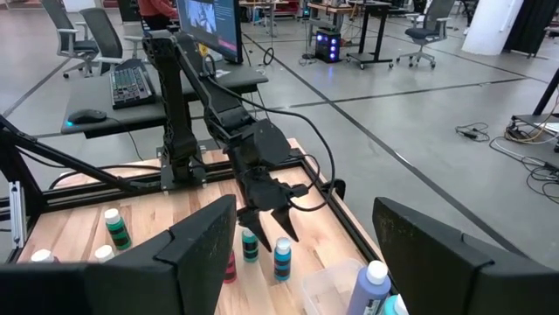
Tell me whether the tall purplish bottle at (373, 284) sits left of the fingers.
no
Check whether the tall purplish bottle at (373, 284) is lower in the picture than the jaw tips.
Yes.
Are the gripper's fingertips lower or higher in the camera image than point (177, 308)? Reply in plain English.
The gripper's fingertips are higher in the camera image.
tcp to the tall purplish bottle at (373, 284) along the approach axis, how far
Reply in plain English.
Along where the gripper points, the separation between its tips and the tall purplish bottle at (373, 284) is 23.3 cm.
